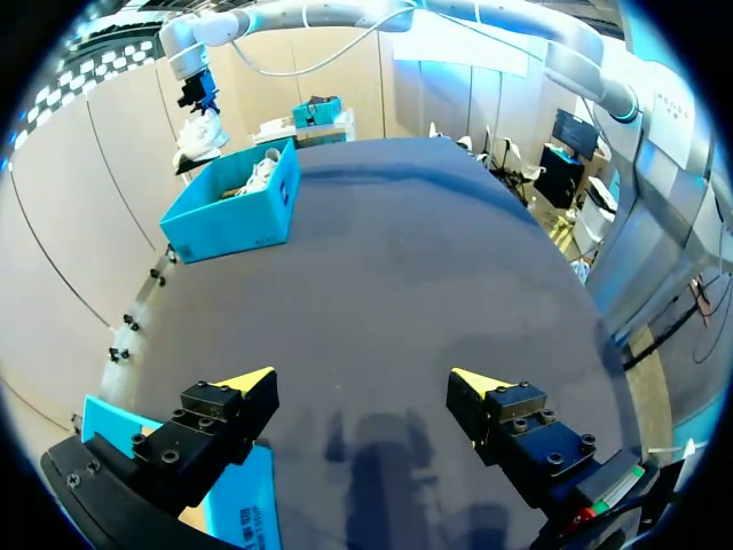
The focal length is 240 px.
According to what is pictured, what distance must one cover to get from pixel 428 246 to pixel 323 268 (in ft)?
0.701

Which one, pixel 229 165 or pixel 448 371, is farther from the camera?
pixel 229 165

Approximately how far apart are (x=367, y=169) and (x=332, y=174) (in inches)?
4.49

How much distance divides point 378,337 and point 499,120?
7.987 feet

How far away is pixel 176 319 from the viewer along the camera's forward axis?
15.71 inches

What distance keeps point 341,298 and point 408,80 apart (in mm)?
2157

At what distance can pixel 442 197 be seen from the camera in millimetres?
596

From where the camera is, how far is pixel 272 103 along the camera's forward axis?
6.033 ft

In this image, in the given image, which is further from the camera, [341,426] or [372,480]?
[341,426]

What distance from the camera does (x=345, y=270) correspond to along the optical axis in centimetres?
44.8

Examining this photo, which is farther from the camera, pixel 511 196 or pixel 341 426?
pixel 511 196

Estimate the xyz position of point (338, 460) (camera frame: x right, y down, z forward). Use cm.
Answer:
(-3.3, 22.7, 24.5)

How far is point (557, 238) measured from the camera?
1588 mm

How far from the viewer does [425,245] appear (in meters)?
0.479

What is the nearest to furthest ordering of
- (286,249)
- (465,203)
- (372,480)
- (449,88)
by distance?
(372,480) < (286,249) < (465,203) < (449,88)

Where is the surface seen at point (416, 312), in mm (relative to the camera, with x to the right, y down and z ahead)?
(84, 50, 381)

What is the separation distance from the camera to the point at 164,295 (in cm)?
44.6

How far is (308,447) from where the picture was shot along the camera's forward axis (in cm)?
25.6

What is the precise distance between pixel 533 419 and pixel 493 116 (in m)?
2.540

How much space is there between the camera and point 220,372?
0.326 metres

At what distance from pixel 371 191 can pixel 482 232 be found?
0.311 metres

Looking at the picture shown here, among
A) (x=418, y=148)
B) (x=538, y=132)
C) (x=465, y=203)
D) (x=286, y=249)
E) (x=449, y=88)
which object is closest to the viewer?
(x=286, y=249)

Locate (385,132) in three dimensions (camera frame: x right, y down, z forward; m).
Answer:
(0.210, -1.467, 2.068)
